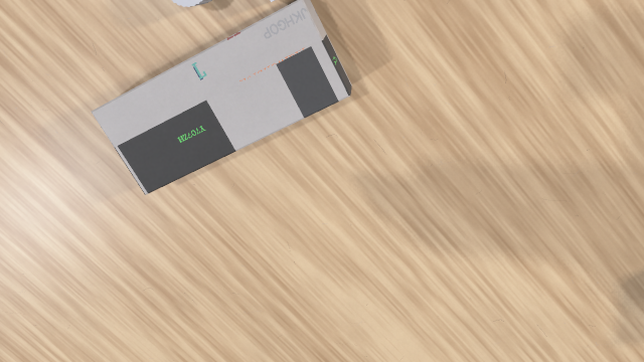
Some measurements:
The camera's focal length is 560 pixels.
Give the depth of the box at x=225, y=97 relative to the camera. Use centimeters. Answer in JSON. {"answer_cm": 28.0}
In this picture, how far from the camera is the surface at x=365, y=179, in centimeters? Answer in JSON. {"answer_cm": 32.1}
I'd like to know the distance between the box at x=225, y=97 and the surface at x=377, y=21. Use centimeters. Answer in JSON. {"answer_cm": 8.7}
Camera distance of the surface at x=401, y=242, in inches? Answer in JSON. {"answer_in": 13.1}
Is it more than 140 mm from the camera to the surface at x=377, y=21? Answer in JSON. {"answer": true}
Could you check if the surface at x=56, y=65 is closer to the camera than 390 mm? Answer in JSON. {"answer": true}
